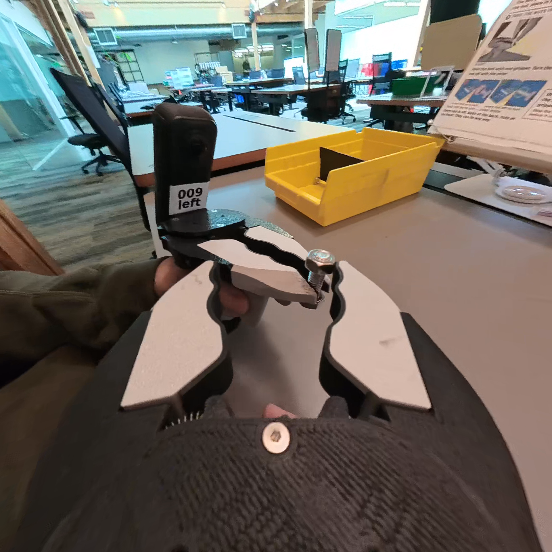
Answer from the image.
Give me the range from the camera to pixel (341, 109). 3.76 m.
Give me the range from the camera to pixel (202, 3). 4.84 m.
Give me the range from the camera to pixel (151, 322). 0.08 m.
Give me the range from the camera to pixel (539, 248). 0.34 m.
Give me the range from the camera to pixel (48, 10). 3.17 m.
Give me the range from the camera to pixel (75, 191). 2.95 m.
